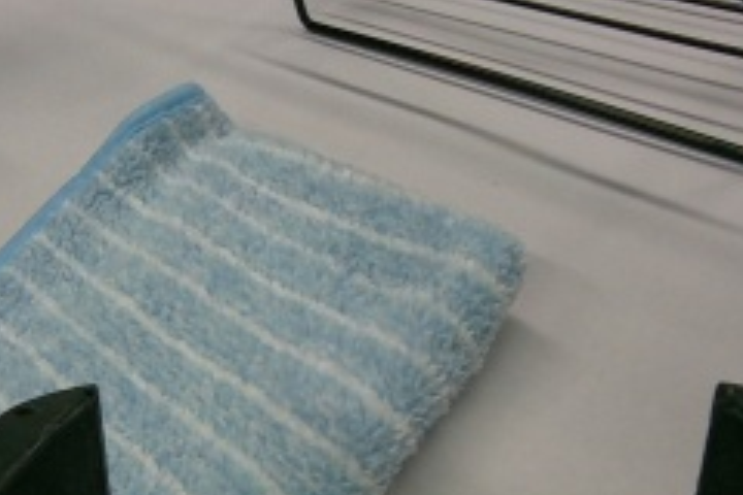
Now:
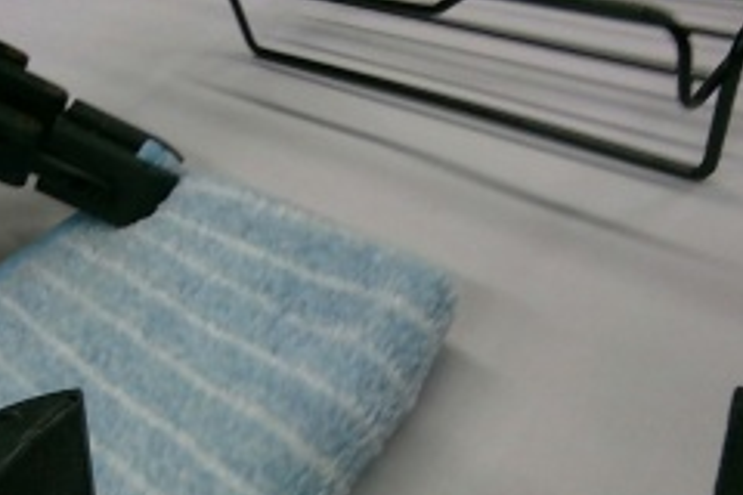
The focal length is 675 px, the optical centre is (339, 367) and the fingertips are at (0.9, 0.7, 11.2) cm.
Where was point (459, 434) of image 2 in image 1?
[523, 396]
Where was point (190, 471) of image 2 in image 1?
[260, 422]
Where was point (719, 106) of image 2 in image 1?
out of view
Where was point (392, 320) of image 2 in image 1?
[464, 282]
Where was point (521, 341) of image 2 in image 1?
[582, 314]
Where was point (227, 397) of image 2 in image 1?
[297, 352]
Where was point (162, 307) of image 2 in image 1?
[225, 265]
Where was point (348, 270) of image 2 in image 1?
[417, 234]
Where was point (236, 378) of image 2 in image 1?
[305, 335]
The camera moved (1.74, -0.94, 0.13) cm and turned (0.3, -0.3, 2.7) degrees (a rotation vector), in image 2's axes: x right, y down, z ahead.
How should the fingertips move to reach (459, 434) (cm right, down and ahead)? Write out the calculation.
Match in image 1: (523, 396)
Lens distortion: small
Without the rotation = (523, 396) rotated by (-0.3, 0.3, -2.7) degrees = (528, 391)
Disparity in x = 528 − 459 = 69 px
Pixels from centre = 528 − 339 = 189 px
Depth = (focal length × move right − pixels from centre × move ahead) / disparity = (675 × 1.74 − 189 × 0.13) / 69 = (1174.5 − 24.57) / 69 = 1149.93 / 69 = 16.7 cm
Right of the camera = (x − centre x) × depth / focal length = (459 − 339) × 16.7 / 675 = 3.0 cm
Down from the camera = (y − centre y) × depth / focal length = (434 − 367) × 16.7 / 675 = 1.7 cm
From the fingertips = (right, down, depth) − fingertips = (3.0, 1.7, 16.7) − (0.9, 0.7, 11.2) = (2.1, 1.0, 5.5) cm
Between the fingers? no
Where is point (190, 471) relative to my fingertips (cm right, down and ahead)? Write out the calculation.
Match in image 1: (260, 422)
Lens distortion: small
Without the rotation = (260, 422) rotated by (-0.3, 0.3, -2.7) degrees = (266, 429)
Disparity in x = 266 − 190 = 76 px
Pixels from centre = 266 − 339 = -73 px
Depth = (focal length × move right − pixels from centre × move ahead) / disparity = (675 × 1.74 − (-73) × 0.13) / 76 = (1174.5 − (-9.49)) / 76 = 1183.99 / 76 = 15.6 cm
Right of the camera = (x − centre x) × depth / focal length = (190 − 339) × 15.6 / 675 = -3.4 cm
Down from the camera = (y − centre y) × depth / focal length = (471 − 367) × 15.6 / 675 = 2.4 cm
From the fingertips = (right, down, depth) − fingertips = (-3.4, 2.4, 15.6) − (0.9, 0.7, 11.2) = (-4.3, 1.7, 4.4) cm
Between the fingers? no
